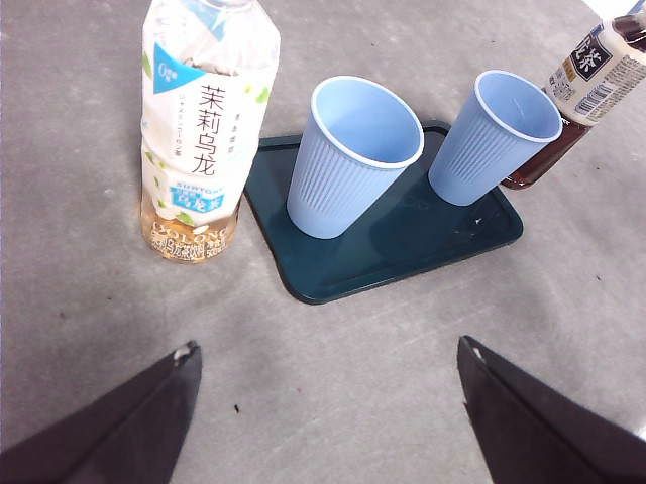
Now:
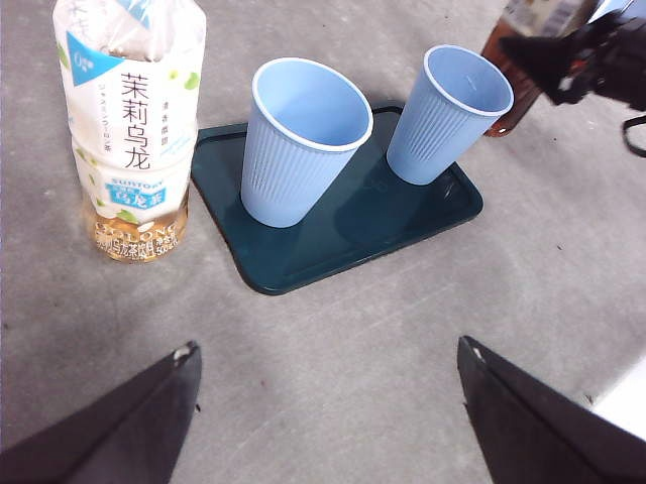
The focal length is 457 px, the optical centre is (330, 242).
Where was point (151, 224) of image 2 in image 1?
[206, 227]
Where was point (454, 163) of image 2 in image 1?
[496, 187]
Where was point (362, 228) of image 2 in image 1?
[402, 244]
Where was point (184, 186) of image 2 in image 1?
[240, 193]
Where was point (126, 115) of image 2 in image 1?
[200, 124]
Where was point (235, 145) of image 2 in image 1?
[284, 156]
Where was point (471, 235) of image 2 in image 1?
[510, 259]
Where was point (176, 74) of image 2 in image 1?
[250, 88]
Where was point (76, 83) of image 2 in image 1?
[156, 91]
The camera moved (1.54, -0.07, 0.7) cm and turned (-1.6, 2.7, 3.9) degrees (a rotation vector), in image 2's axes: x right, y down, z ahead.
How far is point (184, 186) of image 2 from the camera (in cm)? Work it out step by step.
In image 1: (240, 193)
Lens distortion: small
Without the rotation = (240, 193) rotated by (1.6, -2.7, -3.9) degrees = (213, 187)
Parallax in x = 213 - 184 = 29 px
Pixels from centre = 213 - 330 = -117 px
Depth = (focal length · move right - pixels from centre · move ahead) / parallax = (457 · 1.54 - (-117) · 0.7) / 29 = (703.78 - (-81.9)) / 29 = 785.68 / 29 = 27.1 cm
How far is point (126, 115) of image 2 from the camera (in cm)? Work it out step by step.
In image 1: (200, 124)
Lens distortion: small
Without the rotation = (200, 124) rotated by (1.6, -2.7, -3.9) degrees = (167, 118)
Parallax in x = 167 - 126 = 41 px
Pixels from centre = 167 - 330 = -163 px
Depth = (focal length · move right - pixels from centre · move ahead) / parallax = (457 · 1.54 - (-163) · 0.7) / 41 = (703.78 - (-114.1)) / 41 = 817.88 / 41 = 19.9 cm
